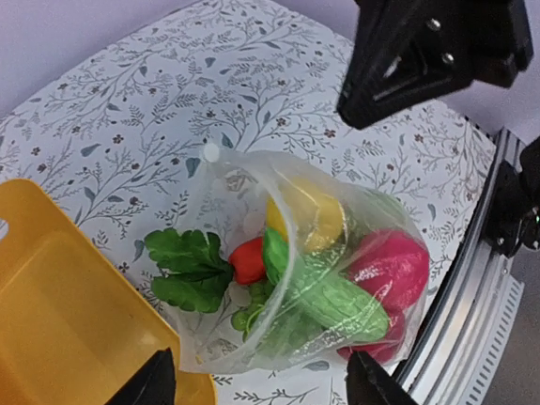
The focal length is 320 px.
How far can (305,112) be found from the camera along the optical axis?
485mm

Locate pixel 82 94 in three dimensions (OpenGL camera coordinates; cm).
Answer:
(-31.9, 18.5, -46.0)

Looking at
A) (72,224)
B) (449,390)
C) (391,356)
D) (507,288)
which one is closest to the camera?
(72,224)

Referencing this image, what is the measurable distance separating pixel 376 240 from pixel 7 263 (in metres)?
0.412

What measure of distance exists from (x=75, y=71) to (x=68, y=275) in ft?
1.274

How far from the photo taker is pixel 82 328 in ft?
0.977

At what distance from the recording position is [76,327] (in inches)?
11.69

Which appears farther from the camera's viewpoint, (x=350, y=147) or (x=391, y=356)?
(x=350, y=147)

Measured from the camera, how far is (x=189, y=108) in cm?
46.3

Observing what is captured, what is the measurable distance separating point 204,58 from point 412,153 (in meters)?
0.391

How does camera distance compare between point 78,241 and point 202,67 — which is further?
point 202,67

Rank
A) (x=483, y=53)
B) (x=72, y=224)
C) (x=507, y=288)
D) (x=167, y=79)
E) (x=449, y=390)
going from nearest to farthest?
(x=483, y=53), (x=72, y=224), (x=449, y=390), (x=507, y=288), (x=167, y=79)

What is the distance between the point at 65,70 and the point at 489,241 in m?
0.802

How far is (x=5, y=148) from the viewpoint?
0.394 m

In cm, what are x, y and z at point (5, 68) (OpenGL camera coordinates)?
(-45.1, 23.2, -38.3)

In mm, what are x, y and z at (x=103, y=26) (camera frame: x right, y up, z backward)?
(-325, 348, -507)

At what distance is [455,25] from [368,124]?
6.8cm

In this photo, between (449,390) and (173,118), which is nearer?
(449,390)

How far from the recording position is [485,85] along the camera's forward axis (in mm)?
522

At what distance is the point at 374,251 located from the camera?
250 millimetres

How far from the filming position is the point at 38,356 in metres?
0.271

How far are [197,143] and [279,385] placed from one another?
326 millimetres

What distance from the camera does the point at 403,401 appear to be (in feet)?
0.202
